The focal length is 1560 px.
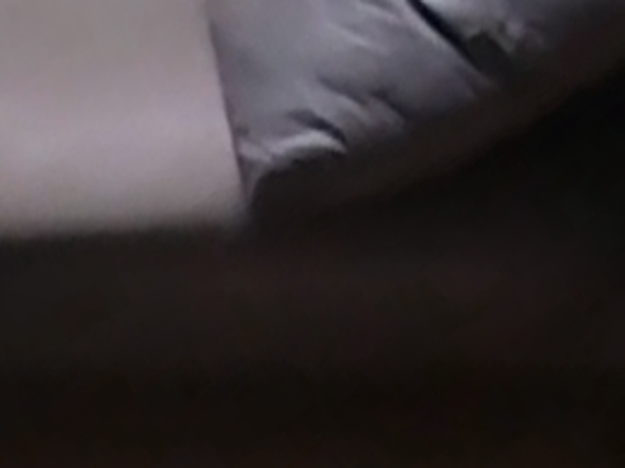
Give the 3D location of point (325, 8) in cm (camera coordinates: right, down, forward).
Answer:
(0.9, -15.6, 106.5)

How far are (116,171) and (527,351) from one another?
1.177 ft

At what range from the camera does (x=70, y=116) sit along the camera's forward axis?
1.171 meters

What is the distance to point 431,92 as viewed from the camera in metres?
1.035

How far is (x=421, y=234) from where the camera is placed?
45.53 inches

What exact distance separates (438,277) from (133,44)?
0.303 m

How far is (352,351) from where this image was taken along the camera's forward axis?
47.80 inches

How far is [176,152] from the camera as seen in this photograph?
110.4 cm

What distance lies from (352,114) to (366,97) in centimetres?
1.5

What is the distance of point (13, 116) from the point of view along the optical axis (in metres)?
1.171

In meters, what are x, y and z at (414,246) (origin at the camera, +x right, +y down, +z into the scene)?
(0.076, 0.009, 1.164)

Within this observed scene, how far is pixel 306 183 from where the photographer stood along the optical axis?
3.506ft

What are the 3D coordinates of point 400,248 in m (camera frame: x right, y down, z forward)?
(0.066, 0.011, 1.164)

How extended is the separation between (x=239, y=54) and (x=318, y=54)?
0.081 m

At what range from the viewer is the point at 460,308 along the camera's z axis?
3.938 ft

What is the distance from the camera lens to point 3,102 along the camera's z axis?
3.869 ft

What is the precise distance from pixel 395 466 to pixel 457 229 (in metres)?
0.226

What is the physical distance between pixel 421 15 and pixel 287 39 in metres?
0.105
